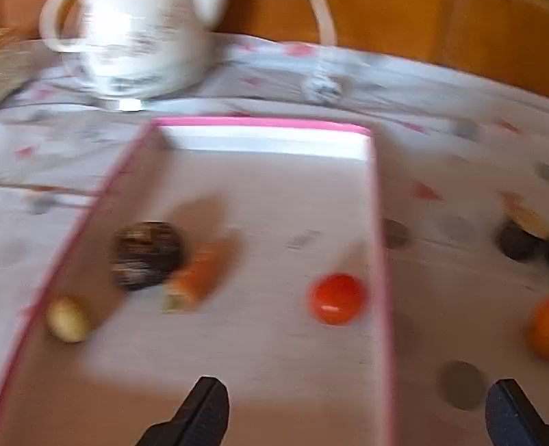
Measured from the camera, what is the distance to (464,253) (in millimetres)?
271

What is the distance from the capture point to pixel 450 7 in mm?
435

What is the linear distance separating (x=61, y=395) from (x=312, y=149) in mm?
261

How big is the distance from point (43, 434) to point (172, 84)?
1.215 feet

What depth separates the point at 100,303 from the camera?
23.7 centimetres

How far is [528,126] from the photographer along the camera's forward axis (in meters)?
0.42

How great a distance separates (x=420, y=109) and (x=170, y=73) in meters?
0.28

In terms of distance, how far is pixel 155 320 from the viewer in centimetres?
22.8

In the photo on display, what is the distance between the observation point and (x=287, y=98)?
1.447 feet

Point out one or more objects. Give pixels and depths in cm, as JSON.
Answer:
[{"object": "red tomato-like fruit", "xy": [337, 298], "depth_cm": 21.1}, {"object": "small pale yellow fruit", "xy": [67, 319], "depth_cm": 20.4}, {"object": "shallow pink-rimmed rectangular cardboard tray", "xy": [385, 314], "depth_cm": 19.3}, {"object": "dark ridged round fruit", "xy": [148, 254], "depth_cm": 23.5}]

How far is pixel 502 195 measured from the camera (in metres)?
0.33

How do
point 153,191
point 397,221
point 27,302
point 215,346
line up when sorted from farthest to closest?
1. point 153,191
2. point 397,221
3. point 27,302
4. point 215,346

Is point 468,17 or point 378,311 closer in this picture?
point 378,311

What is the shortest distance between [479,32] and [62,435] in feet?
1.85

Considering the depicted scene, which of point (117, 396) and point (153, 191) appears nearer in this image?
point (117, 396)

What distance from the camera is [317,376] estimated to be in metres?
0.20

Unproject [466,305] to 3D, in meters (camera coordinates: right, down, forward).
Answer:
(0.117, 0.050, 0.235)

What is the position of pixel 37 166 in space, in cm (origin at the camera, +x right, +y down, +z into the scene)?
(-23.6, -6.0, 36.8)
